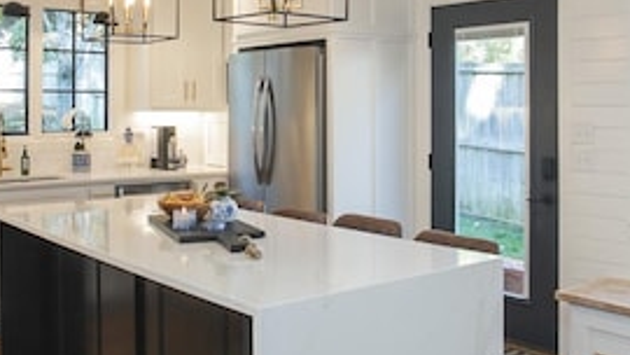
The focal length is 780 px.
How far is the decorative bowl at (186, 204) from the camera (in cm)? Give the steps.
Edge pixels: (157, 201), (208, 205)
Physical size ≈ 20.1 cm
Size in pixels = sqrt((208 - 157)^2 + (205 - 201)^2) = 51 px
Depth = focal length * physical size / size in pixels = 780 * 20.1 / 51 = 307.4 cm
